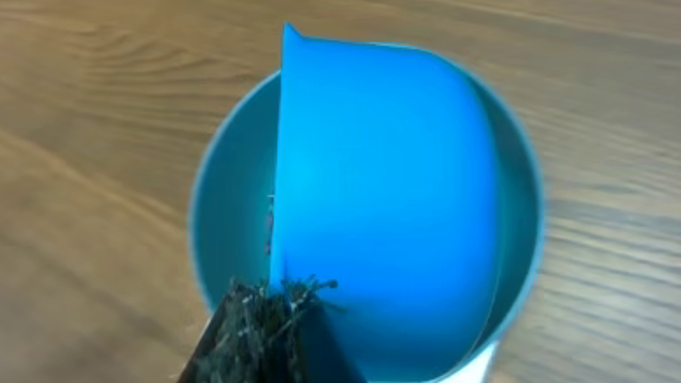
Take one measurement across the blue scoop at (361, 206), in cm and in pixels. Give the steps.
Real size ~ 4.4 cm
Opposite edges: (274, 202), (496, 214)
Apparent size = sqrt((496 - 274)**2 + (214 - 202)**2) = 222 px
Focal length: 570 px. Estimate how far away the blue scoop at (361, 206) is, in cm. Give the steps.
Depth = focal length * real size / apparent size = 570 * 4.4 / 222 = 11.3 cm
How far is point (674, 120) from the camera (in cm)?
32.3
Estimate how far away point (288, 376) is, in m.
0.069
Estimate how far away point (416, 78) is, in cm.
12.4
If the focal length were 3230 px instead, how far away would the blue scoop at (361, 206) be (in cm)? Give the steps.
Depth = focal length * real size / apparent size = 3230 * 4.4 / 222 = 64.0 cm
